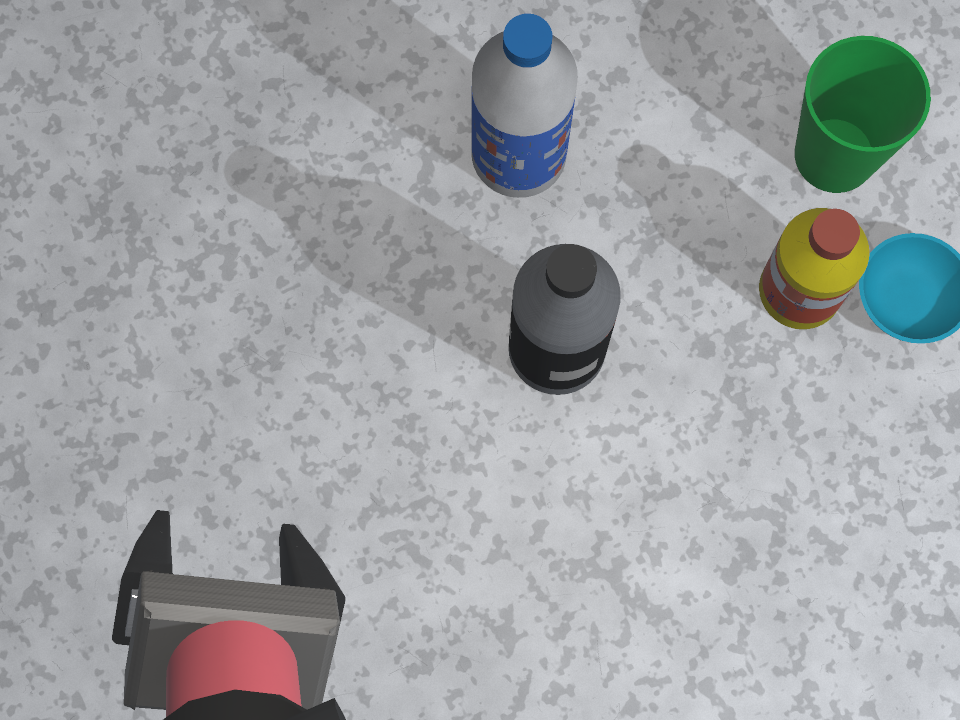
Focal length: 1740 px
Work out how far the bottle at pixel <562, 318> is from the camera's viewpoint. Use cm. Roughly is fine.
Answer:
106
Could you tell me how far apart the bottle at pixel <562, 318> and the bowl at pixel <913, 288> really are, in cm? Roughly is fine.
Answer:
29
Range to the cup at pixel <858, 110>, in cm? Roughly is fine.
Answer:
123
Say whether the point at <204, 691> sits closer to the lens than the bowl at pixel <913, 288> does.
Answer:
yes
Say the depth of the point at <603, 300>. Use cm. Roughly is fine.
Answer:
107
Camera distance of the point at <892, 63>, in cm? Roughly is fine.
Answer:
116
